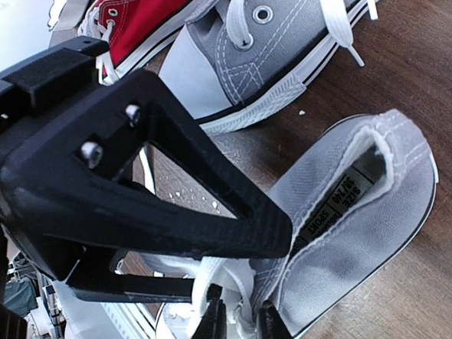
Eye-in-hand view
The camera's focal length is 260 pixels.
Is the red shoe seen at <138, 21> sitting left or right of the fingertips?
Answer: left
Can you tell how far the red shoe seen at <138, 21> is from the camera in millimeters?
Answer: 175 mm
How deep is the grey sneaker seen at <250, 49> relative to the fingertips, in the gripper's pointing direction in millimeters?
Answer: 65 mm
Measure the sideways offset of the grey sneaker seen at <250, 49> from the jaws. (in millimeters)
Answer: right: 5 mm
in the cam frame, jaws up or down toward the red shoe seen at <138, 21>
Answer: up
